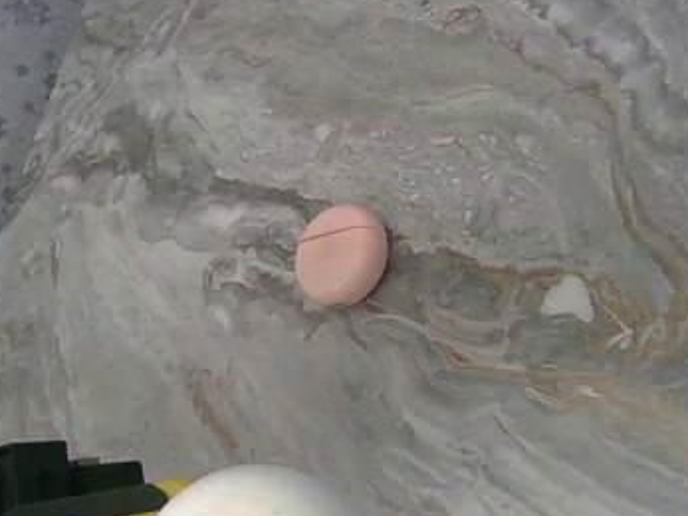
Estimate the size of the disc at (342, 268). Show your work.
Actual size ≈ 4.8 cm
Opposite edges: (342, 205), (342, 304)
Size in the image = 304 − 205 = 99 px
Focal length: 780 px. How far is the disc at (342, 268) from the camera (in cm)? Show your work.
Distance from the camera = focal length × actual size / size in the image = 780 × 4.8 / 99 = 37.8 cm
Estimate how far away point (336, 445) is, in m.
0.353
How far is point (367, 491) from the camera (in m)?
0.335
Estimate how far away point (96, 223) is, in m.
0.562
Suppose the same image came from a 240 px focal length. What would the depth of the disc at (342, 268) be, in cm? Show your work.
Distance from the camera = focal length × actual size / size in the image = 240 × 4.8 / 99 = 11.6 cm
